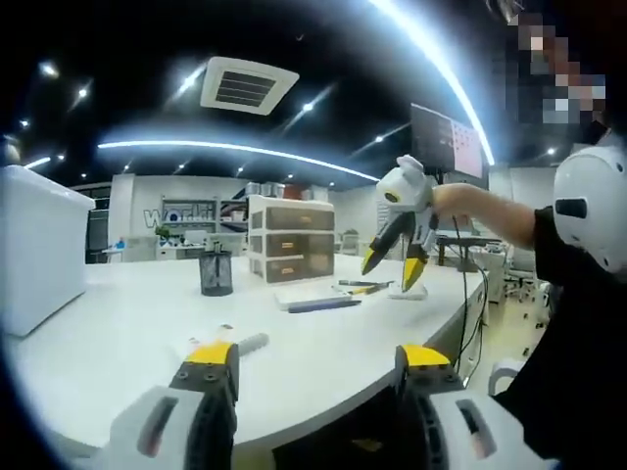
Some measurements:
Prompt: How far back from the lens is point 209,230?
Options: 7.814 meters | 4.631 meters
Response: 4.631 meters

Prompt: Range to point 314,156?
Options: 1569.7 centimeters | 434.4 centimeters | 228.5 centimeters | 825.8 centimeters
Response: 434.4 centimeters

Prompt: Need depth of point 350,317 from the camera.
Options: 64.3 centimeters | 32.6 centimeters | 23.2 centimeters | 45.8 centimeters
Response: 32.6 centimeters

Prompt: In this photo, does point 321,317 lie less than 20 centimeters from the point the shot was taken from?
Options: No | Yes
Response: No

